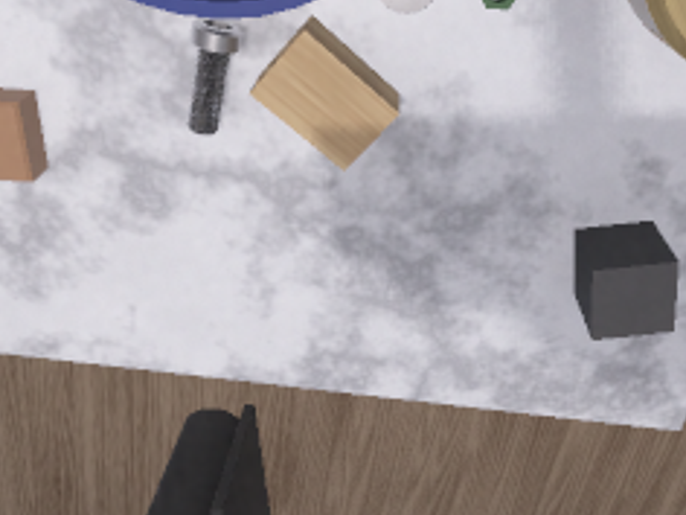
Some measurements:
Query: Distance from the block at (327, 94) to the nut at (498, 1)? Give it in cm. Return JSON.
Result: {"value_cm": 6.3}
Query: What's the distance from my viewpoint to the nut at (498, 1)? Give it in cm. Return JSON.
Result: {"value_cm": 22.4}
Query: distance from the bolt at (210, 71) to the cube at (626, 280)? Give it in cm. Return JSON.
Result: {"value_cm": 15.7}
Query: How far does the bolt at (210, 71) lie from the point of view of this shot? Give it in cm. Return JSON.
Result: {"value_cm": 23.7}
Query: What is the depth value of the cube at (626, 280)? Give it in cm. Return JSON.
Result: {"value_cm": 24.5}
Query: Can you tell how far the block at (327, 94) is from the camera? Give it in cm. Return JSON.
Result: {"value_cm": 22.8}
